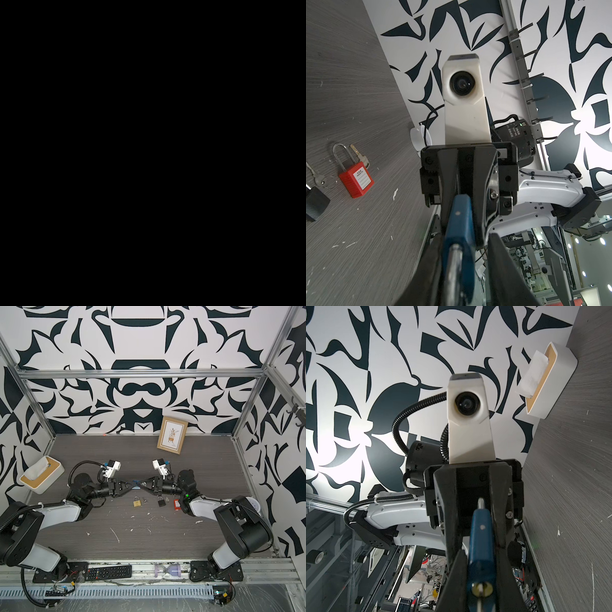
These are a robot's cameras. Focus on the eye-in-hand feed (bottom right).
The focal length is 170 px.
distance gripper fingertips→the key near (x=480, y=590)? 1.0 inches
